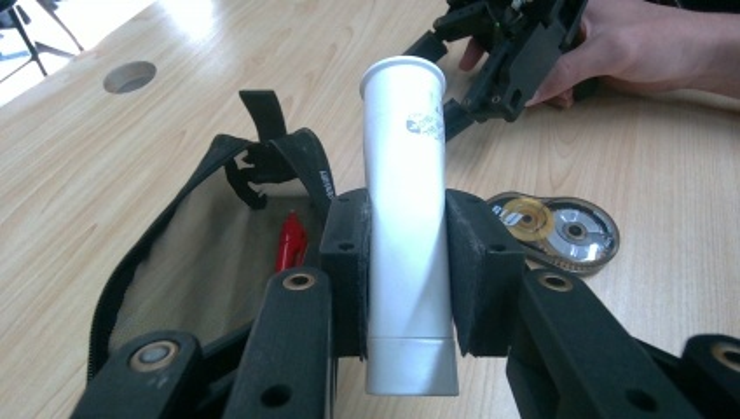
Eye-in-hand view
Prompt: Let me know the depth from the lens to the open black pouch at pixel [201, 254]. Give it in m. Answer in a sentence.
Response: I'd estimate 0.244 m.

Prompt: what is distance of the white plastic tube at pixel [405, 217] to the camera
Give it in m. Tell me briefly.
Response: About 0.094 m.

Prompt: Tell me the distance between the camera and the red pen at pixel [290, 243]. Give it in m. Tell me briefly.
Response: 0.231 m, roughly.

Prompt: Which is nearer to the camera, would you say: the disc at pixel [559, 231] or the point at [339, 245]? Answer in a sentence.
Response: Pretty sure it's the point at [339, 245].

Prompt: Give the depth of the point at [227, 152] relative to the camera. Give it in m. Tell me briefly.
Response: 0.200 m.

